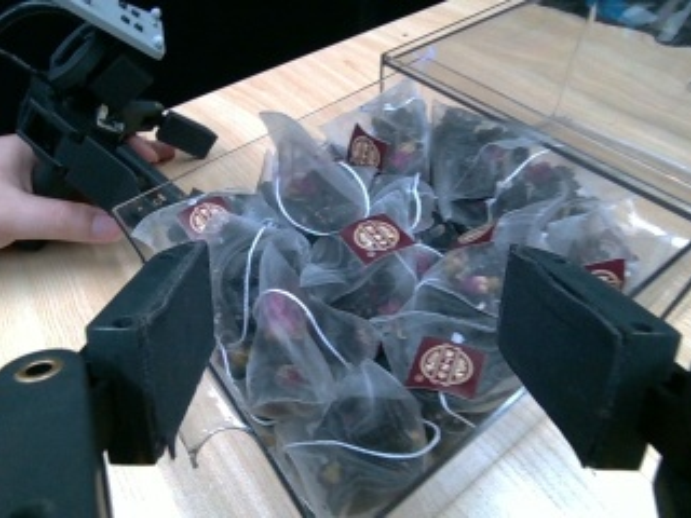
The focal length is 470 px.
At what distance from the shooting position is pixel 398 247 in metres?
0.160

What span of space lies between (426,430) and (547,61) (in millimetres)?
285

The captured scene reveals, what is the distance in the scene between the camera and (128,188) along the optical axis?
24.7 centimetres

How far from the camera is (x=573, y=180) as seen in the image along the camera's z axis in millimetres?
175

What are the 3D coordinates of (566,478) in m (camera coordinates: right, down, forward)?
(0.092, 0.092, 0.202)

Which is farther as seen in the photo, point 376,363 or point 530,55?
point 530,55

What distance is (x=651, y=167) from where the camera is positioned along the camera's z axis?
0.337 metres

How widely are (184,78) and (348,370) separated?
46.16 inches

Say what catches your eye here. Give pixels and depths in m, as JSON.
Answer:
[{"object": "box", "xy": [573, 98], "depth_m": 0.363}, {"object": "tea bags", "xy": [368, 314], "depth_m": 0.163}]

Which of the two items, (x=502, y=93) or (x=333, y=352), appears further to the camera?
(x=502, y=93)

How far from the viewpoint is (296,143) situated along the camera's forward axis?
0.172 meters

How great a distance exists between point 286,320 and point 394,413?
4.2 cm

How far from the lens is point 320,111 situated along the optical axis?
21.3 centimetres

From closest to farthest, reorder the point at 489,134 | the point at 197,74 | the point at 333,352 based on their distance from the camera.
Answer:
the point at 333,352
the point at 489,134
the point at 197,74

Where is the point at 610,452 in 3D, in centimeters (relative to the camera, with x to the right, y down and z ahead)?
(4.1, 3.0, 7.6)

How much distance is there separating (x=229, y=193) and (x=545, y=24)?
22.7 cm

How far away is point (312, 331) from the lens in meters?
0.145

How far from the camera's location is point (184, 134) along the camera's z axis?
1.112 feet
